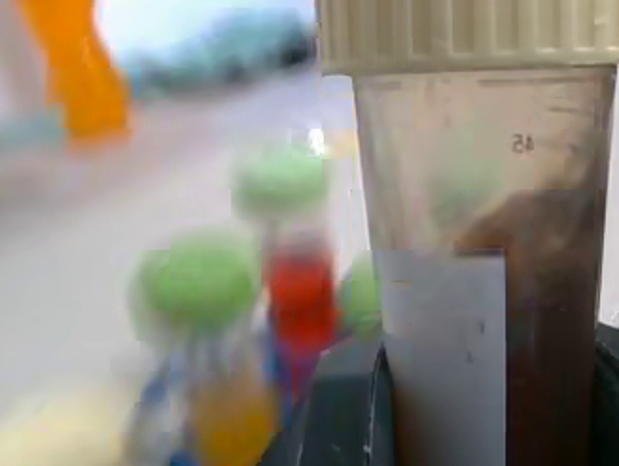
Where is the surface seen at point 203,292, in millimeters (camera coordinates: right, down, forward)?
(-29, 17, 216)

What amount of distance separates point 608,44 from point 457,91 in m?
0.01

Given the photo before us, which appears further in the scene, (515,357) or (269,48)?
(269,48)

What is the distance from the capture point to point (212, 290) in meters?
0.22

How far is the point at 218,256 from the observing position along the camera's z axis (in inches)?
8.72

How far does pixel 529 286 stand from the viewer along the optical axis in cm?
6.9

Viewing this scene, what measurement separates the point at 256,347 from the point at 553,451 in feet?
0.55

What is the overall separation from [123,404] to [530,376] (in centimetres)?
12.3

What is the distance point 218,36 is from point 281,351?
541 mm

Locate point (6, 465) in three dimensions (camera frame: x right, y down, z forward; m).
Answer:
(-0.062, 0.048, 0.159)

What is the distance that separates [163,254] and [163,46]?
0.60 metres

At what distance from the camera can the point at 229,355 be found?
0.23m

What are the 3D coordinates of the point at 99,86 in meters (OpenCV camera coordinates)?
(-0.171, -0.120, 0.654)

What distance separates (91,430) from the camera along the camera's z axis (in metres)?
0.17

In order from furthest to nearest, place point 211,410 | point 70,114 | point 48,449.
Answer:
point 70,114 → point 211,410 → point 48,449

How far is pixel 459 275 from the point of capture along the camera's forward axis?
0.07m

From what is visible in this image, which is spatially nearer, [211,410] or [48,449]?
[48,449]

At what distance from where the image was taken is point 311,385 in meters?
0.08

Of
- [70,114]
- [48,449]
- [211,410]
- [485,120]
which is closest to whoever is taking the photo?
[485,120]

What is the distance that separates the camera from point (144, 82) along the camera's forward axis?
2.485ft

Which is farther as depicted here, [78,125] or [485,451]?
[78,125]

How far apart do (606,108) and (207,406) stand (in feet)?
0.61

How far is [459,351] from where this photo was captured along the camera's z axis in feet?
0.23
